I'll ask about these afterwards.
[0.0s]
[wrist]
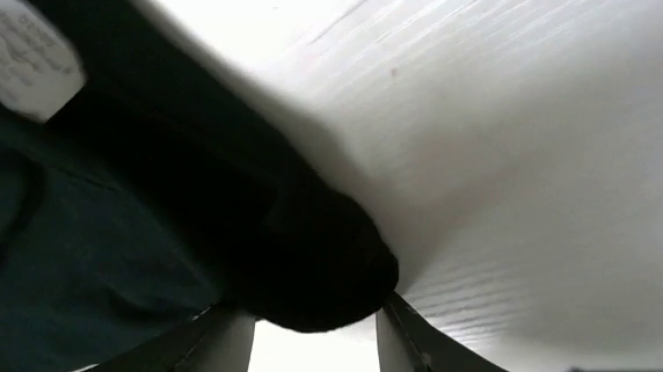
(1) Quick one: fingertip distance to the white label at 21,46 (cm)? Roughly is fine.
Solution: Roughly 10 centimeters.
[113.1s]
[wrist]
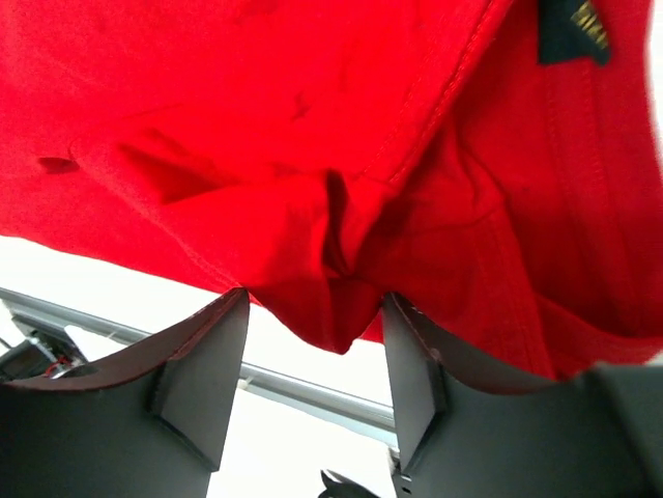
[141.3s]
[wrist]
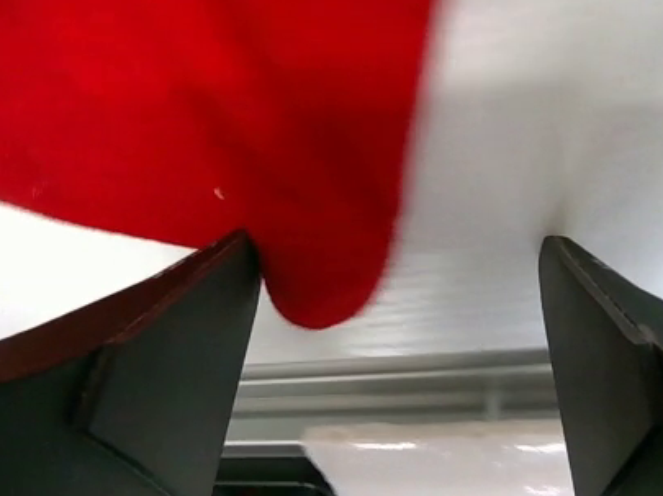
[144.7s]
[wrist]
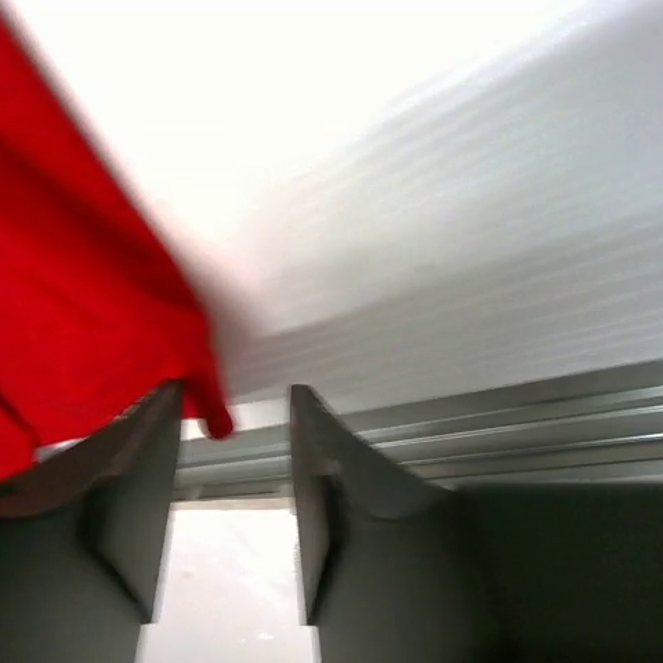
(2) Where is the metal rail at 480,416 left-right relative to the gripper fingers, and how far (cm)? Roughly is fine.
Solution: 7 centimeters to the right.
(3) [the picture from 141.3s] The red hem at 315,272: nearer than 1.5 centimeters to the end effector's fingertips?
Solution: No.
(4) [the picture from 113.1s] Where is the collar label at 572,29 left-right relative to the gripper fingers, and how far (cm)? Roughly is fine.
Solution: 6 centimeters to the right.
